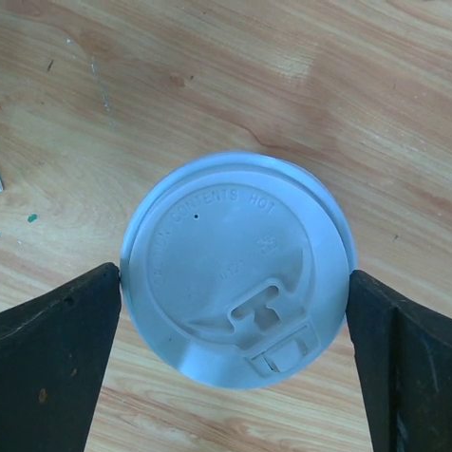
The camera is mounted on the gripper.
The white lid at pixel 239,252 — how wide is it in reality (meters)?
0.081 m.
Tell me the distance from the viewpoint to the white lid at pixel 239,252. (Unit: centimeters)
14.3 cm.
